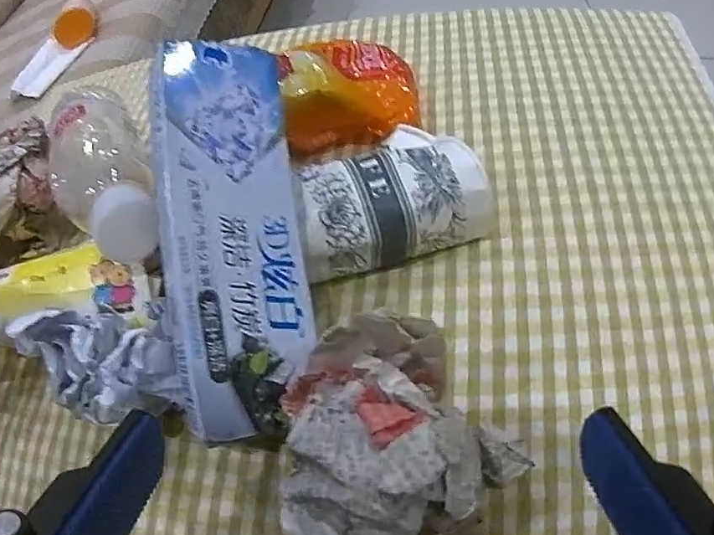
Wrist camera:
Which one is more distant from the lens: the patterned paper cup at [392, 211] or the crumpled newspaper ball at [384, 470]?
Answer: patterned paper cup
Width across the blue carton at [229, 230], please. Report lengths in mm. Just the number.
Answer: 50
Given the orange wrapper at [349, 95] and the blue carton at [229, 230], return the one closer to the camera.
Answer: blue carton
